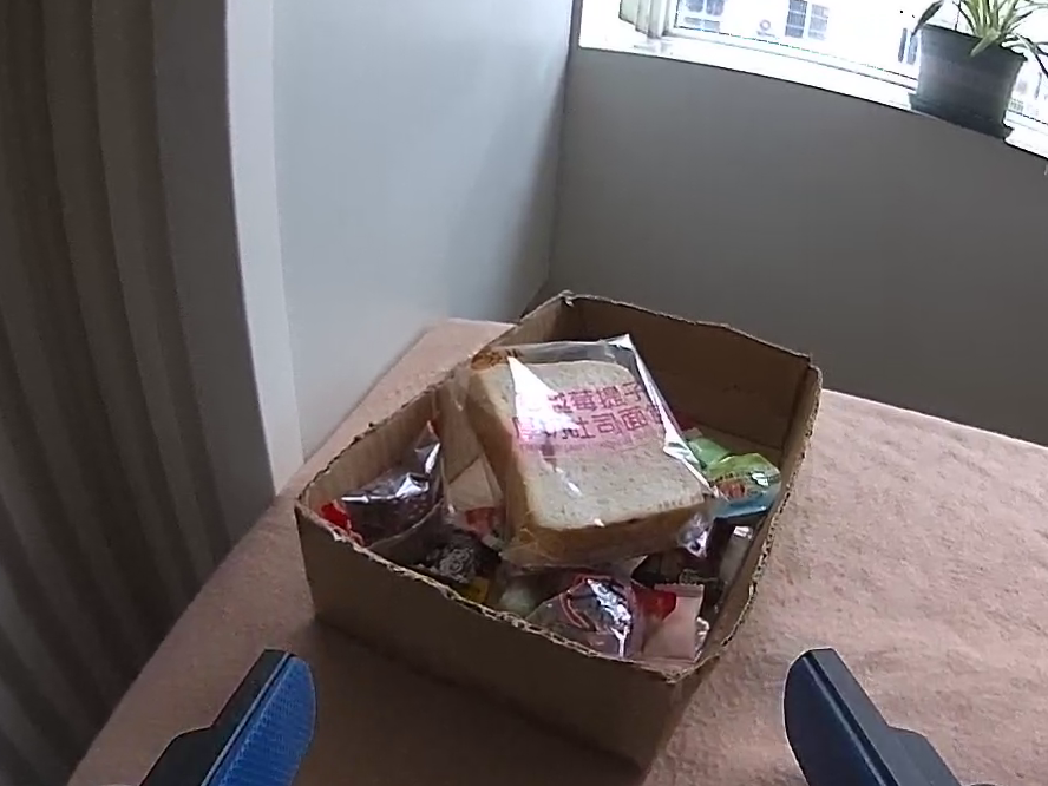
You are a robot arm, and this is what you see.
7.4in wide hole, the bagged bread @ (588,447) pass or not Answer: Yes
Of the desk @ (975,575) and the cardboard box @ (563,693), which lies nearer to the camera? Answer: The cardboard box
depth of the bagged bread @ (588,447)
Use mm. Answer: 299mm
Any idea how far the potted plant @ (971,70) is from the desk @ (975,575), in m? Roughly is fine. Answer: 0.68m
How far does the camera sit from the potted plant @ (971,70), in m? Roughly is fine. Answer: 0.67m
